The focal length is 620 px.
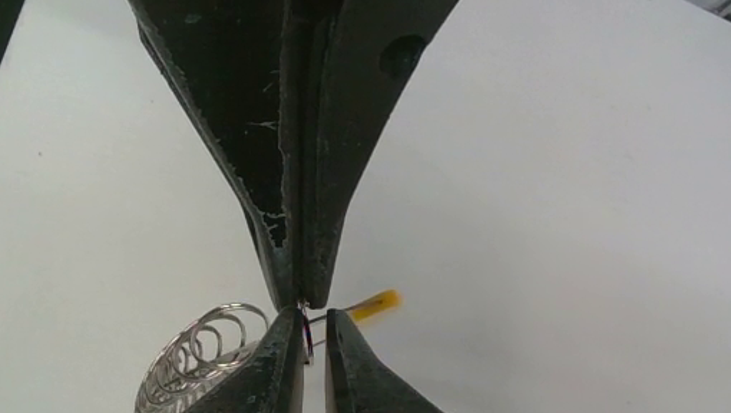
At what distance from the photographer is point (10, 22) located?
0.333 m

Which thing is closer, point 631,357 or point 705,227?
point 631,357

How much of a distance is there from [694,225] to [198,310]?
41.5cm

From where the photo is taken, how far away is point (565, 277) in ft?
1.402

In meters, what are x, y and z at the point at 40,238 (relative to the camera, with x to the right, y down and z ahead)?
(-0.155, 0.015, 0.282)

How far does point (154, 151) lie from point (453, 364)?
0.207m

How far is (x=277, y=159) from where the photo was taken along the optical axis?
109 millimetres

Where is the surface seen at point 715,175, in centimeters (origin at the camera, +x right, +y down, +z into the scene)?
(30.7, -2.6, 56.6)

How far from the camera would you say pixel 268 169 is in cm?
11.0

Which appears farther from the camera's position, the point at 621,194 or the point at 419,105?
the point at 621,194

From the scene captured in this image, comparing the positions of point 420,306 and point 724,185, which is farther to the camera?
point 724,185

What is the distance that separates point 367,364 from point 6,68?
0.972ft

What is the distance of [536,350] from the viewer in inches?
15.28

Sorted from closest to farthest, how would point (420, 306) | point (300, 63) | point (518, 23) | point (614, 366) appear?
1. point (300, 63)
2. point (420, 306)
3. point (614, 366)
4. point (518, 23)

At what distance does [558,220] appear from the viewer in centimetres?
44.9

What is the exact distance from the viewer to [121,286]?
289 mm

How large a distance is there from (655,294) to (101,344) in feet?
1.258

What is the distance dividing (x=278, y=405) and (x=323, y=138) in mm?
46

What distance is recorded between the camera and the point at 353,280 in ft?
1.150

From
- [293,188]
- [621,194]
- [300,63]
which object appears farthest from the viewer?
[621,194]

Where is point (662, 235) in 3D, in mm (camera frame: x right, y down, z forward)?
(230, 24, 495)

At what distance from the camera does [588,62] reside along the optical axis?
0.553m
